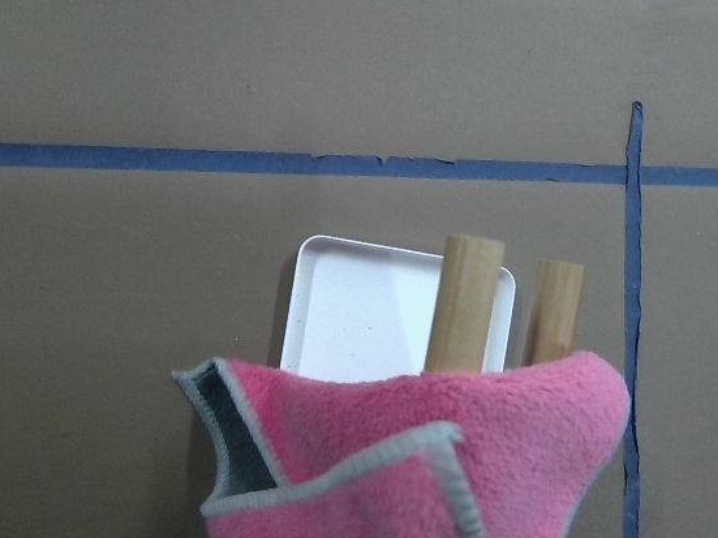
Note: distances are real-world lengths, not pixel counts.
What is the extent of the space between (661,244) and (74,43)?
297 millimetres

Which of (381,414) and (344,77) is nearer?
(381,414)

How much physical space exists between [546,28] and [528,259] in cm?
11.7

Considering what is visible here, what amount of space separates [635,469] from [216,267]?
238mm

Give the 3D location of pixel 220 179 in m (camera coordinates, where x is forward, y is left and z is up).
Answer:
(0.276, 0.062, 0.040)

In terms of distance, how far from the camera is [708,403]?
12.60 inches

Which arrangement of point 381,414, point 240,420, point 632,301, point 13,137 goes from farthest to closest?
point 632,301 → point 13,137 → point 240,420 → point 381,414

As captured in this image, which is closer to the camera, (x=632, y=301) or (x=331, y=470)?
(x=331, y=470)

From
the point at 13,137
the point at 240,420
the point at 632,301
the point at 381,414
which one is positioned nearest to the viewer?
the point at 381,414

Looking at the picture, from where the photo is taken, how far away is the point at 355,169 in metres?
0.287

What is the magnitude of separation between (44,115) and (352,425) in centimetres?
20.1

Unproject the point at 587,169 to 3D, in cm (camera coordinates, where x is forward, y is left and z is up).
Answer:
(30.8, -11.7, 5.1)

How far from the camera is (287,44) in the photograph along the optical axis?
282mm

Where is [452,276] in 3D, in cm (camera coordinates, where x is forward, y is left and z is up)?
(15.4, -2.4, -0.2)

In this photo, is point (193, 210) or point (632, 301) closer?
point (193, 210)

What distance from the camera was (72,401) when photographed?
265 mm

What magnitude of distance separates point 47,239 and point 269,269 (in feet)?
0.307

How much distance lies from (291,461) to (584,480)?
0.076 meters

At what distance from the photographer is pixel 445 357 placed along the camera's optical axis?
15.2 cm

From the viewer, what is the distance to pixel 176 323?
273 mm

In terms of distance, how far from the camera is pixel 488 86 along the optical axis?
299mm

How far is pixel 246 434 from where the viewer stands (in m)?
0.187

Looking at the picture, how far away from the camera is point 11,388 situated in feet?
0.855
